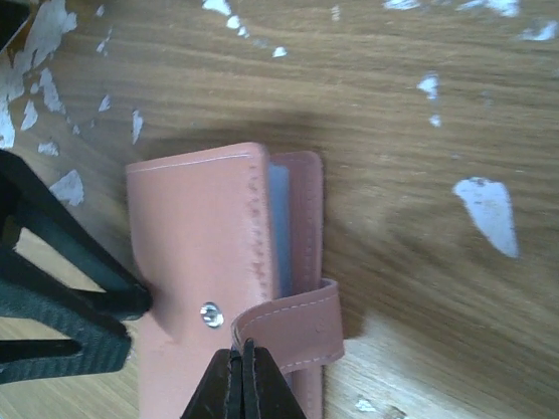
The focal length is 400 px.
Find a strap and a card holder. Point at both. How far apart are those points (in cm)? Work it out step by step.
Strap: pixel (298, 328), depth: about 10.8 cm
Card holder: pixel (204, 227), depth: about 12.3 cm
Gap across the image: about 3.9 cm
Depth gap = 12.3 - 10.8 = 1.5 cm
Distance = sqrt(gap across the image^2 + depth gap^2) = sqrt(3.9^2 + 1.5^2) = 4.2 cm
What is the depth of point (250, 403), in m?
0.068
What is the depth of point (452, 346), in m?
0.108
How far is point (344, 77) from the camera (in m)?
0.119
